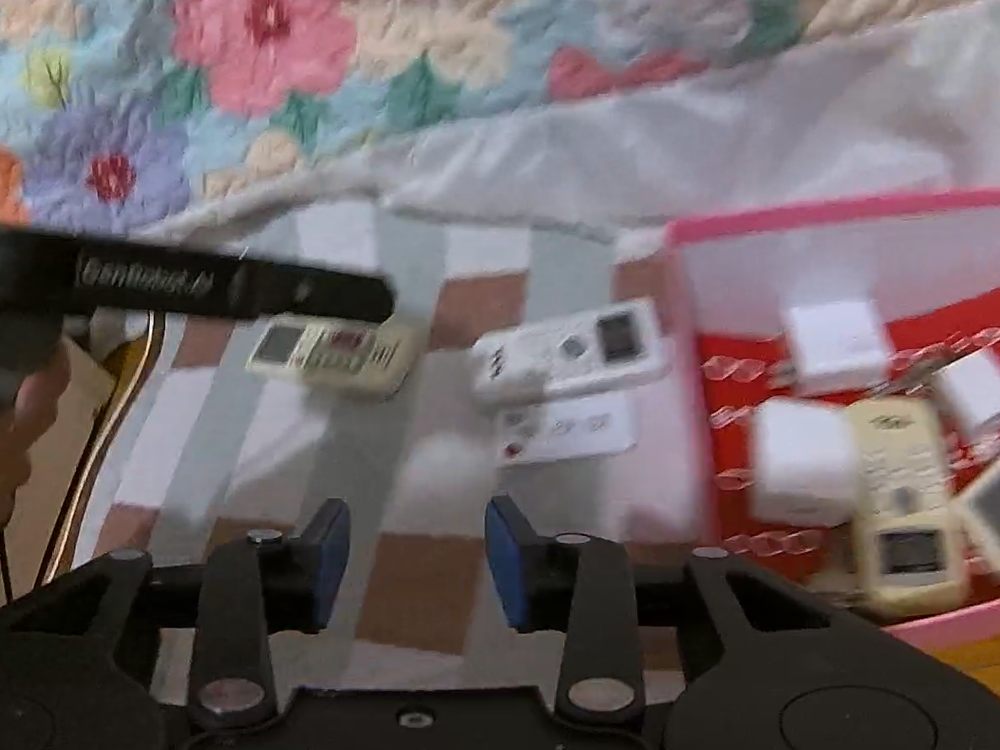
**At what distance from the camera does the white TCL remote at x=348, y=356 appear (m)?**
0.457

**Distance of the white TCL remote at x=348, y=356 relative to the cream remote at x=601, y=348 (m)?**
0.181

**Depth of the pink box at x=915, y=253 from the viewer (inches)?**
10.5

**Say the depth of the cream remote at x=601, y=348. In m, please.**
0.380

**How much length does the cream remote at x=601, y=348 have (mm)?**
123

